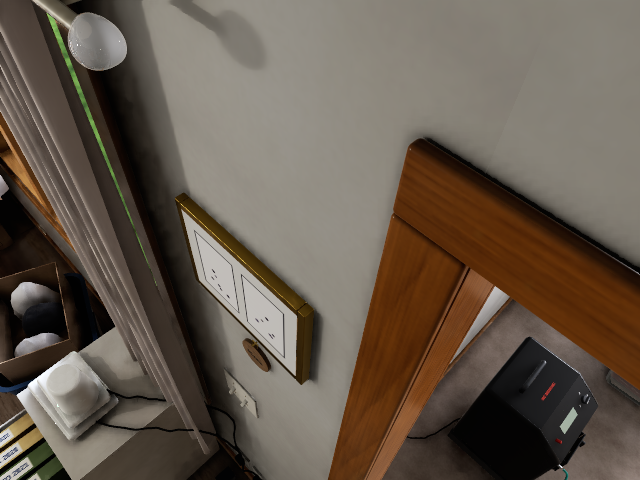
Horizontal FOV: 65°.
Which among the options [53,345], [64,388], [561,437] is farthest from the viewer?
[53,345]

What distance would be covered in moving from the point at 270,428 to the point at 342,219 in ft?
3.144

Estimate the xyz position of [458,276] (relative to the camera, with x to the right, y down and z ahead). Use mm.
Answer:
(102, 27, 374)

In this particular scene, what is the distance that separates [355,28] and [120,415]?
1.561m

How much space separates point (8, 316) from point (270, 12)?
7.526 ft

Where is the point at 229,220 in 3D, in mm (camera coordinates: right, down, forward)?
(-123, -26, 687)

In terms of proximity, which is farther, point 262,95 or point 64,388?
point 64,388

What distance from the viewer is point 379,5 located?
1.008 feet

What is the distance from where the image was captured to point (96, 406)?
1532 millimetres

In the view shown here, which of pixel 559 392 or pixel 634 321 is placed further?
pixel 559 392

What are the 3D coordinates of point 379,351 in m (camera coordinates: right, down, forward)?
(0.063, 0.118, 0.537)

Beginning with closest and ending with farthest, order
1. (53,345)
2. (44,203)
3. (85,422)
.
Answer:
(85,422) → (53,345) → (44,203)

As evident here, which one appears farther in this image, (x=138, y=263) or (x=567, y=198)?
(x=138, y=263)

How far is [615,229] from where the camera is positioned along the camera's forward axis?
27.6cm

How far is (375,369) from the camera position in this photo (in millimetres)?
570

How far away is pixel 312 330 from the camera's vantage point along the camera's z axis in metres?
0.685

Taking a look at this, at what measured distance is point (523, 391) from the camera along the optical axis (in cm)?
179.7

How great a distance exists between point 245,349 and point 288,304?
373 mm

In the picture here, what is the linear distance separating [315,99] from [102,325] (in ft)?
8.129

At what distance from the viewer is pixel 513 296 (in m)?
0.340

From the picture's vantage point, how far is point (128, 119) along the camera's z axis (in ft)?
2.484

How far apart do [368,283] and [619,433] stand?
2.425 meters

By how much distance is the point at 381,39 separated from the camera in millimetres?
321
